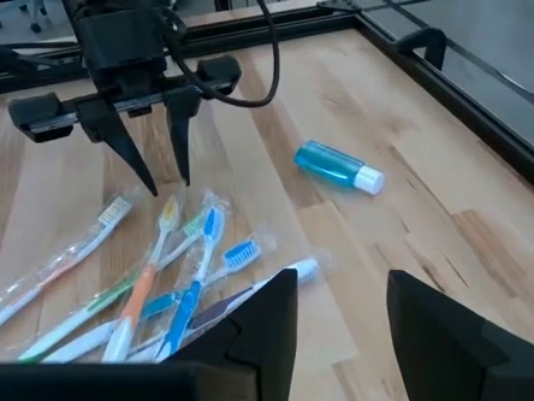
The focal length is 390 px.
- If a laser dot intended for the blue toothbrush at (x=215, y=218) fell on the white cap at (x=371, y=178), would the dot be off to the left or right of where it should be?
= right
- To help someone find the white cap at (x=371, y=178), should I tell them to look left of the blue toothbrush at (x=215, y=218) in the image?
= no
